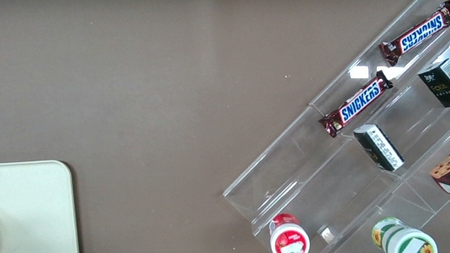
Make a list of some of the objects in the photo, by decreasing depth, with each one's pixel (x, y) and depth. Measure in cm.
1. chocolate candy bar: [337, 119], 53.3 cm
2. chocolate candy bar: [371, 138], 45.3 cm

